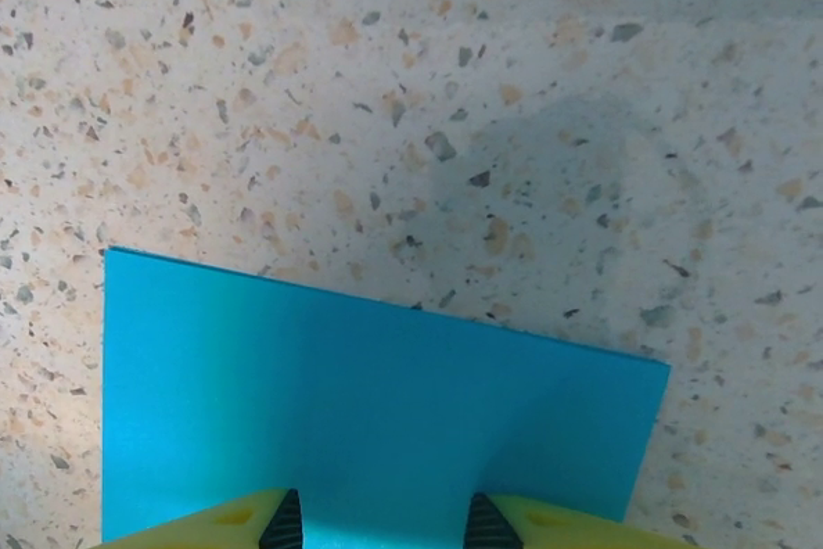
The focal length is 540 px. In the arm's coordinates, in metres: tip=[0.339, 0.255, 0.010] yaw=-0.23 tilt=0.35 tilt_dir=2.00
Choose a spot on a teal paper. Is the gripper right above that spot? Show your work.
Teal paper: at (248, 384)
Going straight down, the gripper lands at: (392, 510)
Offset right in the image ≈ -0.025 m
Offset up in the image ≈ 0.021 m
Image right, in the arm's axes = (cos(yaw), sin(yaw)) = (cos(-0.23), sin(-0.23)) = (0.974, -0.228)
Image up, in the arm's axes = (-sin(yaw), cos(yaw)) = (0.228, 0.974)
Move = offset right × image right + offset up × image up = -0.025 × (0.974, -0.228) + 0.021 × (0.228, 0.974) = (-0.020, 0.026) m
Target = tip + move = (0.339, 0.255) + (-0.020, 0.026) = (0.319, 0.281) m
Length of the move = √((-0.020)² + 0.026²) = 0.033 m
Lined up (within 0.02 m)? 0.033 ≥ 0.02, so no
